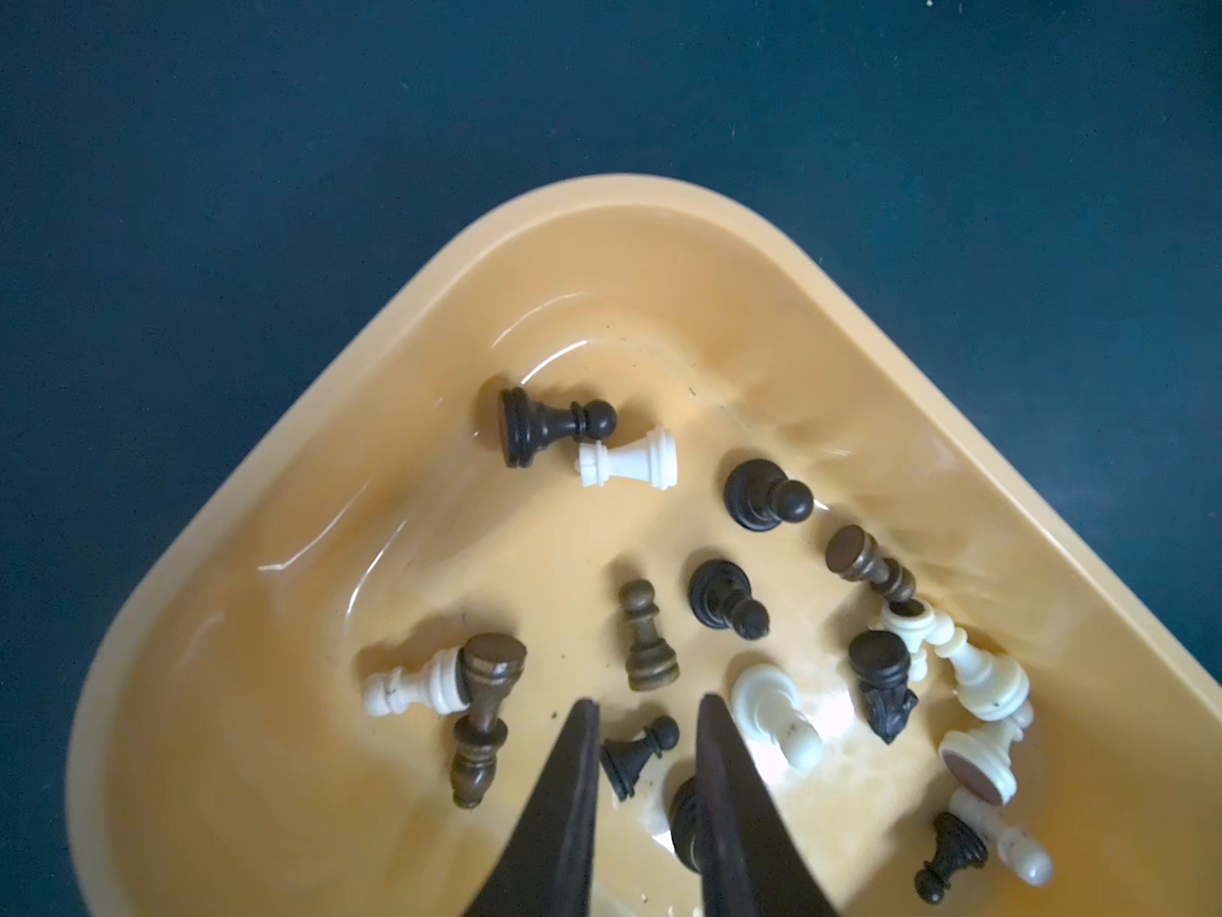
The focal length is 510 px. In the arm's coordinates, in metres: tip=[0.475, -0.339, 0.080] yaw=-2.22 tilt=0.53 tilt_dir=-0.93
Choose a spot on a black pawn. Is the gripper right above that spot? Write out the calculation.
Black pawn: pixel (638, 754)
Going straight down, the gripper lands at: (617, 636)
Error right in the picture ≈ 0.006 m
Error up in the picture ≈ -0.031 m
Picture right, in the arm's axes = (cos(yaw), sin(yaw)) = (cos(-2.22), sin(-2.22)) = (-0.605, -0.797)
Picture up, in the arm's axes = (-sin(yaw), cos(yaw)) = (0.797, -0.605)
Move = error right · picture right + error up · picture up = 0.006 · (-0.605, -0.797) + (-0.031) · (0.797, -0.605) = (-0.028, 0.014) m
New position = tip + move = (0.475, -0.339) + (-0.028, 0.014) = (0.447, -0.325) m
Length of the move = √((-0.028)² + 0.014²) = 0.031 m
Lined up (within 0.02 m)? 0.031 ≥ 0.02, so no
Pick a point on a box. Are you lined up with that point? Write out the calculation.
Box: pixel (634, 190)
Going straight down, the gripper lands at: (617, 636)
Error right in the picture ≈ -0.003 m
Error up in the picture ≈ 0.095 m
Picture right, in the arm's axes = (cos(yaw), sin(yaw)) = (cos(-2.22), sin(-2.22)) = (-0.605, -0.797)
Picture up, in the arm's axes = (-sin(yaw), cos(yaw)) = (0.797, -0.605)
Move = error right · picture right + error up · picture up = -0.003 · (-0.605, -0.797) + 0.095 · (0.797, -0.605) = (0.078, -0.055) m
New position = tip + move = (0.475, -0.339) + (0.078, -0.055) = (0.553, -0.394) m
Length of the move = √(0.078² + (-0.055)²) = 0.095 m
Lined up (within 0.02 m)? 0.095 ≥ 0.02, so no
